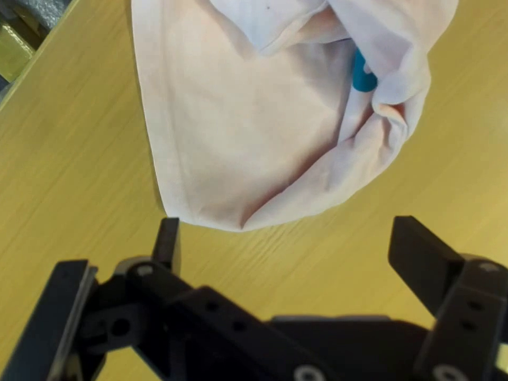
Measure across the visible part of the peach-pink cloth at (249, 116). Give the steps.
True size ≈ 18.8 cm
Endpoints: (145, 116), (420, 116)
Size in pixels = 420 - 145 = 275 px
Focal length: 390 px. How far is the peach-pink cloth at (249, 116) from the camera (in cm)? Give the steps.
Depth = focal length · true size / size in pixels = 390 · 18.8 / 275 = 26.7 cm
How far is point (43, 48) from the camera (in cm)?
23.5
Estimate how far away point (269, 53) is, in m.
0.247
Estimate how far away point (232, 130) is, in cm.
27.5
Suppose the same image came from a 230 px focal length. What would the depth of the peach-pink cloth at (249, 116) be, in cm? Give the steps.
Depth = focal length · true size / size in pixels = 230 · 18.8 / 275 = 15.7 cm
